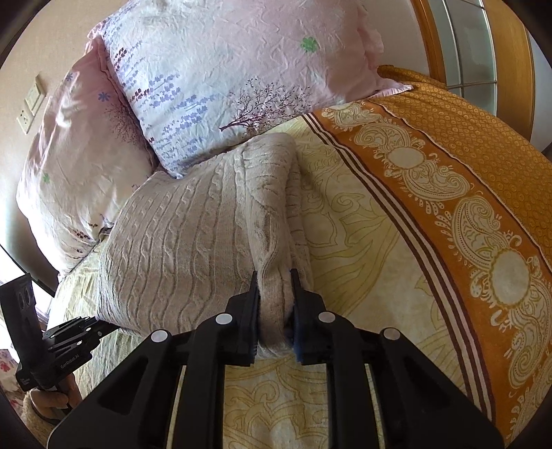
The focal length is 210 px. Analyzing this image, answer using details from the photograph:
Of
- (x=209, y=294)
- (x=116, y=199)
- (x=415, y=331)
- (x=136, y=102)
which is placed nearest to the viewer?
(x=415, y=331)

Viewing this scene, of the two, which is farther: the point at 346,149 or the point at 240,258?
the point at 346,149

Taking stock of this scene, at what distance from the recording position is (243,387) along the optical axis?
0.105 meters

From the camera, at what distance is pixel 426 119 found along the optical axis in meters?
0.198

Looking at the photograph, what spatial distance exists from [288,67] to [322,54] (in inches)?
2.06

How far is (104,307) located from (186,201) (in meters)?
0.139

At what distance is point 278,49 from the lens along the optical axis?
7.91 inches

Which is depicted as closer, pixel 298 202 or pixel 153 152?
pixel 298 202

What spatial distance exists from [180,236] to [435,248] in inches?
7.39

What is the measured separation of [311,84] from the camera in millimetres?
244

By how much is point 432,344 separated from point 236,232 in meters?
0.147

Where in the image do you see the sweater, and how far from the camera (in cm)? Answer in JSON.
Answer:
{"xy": [193, 228], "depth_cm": 16.1}

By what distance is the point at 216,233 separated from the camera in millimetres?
154

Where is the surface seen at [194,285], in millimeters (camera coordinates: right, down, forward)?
(-57, 42, 136)

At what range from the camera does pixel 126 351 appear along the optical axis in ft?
0.512

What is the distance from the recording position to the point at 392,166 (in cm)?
17.4

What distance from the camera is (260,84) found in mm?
238

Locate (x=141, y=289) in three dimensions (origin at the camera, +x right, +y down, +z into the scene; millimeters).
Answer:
(-107, 52, 139)
